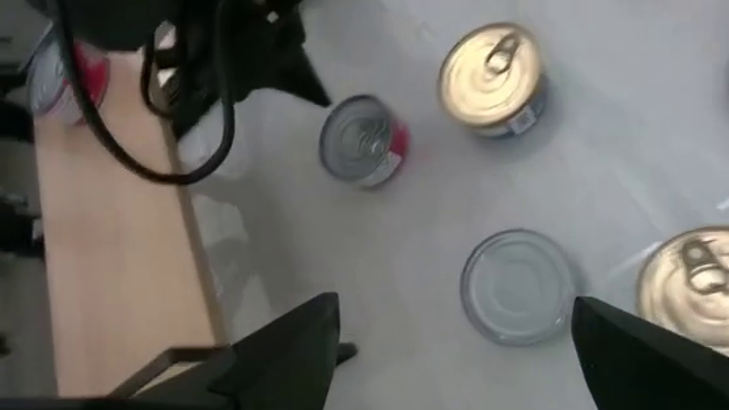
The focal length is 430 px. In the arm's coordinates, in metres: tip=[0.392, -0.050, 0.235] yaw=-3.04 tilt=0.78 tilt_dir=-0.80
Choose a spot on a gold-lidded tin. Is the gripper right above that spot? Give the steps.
Gold-lidded tin: at (727, 295)
Where the gripper would land: (603, 326)
Offset right in the picture ≈ 0.073 m
Offset up in the picture ≈ 0.016 m
Picture right, in the arm's axes = (cos(yaw), sin(yaw)) = (cos(-3.04), sin(-3.04)) = (-0.995, -0.101)
Picture up, in the arm's axes = (-sin(yaw), cos(yaw)) = (0.101, -0.995)
Move = offset right · picture right + offset up · picture up = 0.073 · (-0.995, -0.101) + 0.016 · (0.101, -0.995) = (-0.071, -0.023) m
Target = tip + move = (0.392, -0.050) + (-0.071, -0.023) = (0.321, -0.073) m
Distance to move = √((-0.071)² + (-0.023)²) = 0.075 m
Lined up (within 0.02 m)? 0.075 ≥ 0.02, so no
